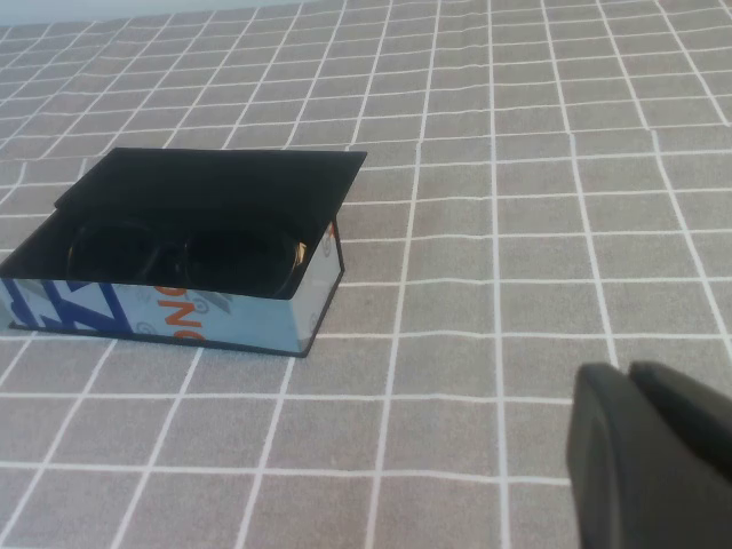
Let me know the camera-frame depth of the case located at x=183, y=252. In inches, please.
13.5 inches
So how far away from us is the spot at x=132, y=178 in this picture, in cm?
40.4 centimetres
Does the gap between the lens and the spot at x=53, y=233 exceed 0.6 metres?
no
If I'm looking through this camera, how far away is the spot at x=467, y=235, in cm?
38.6 centimetres
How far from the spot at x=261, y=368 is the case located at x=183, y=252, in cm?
7.2 centimetres
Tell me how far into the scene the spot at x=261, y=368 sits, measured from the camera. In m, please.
0.326 metres
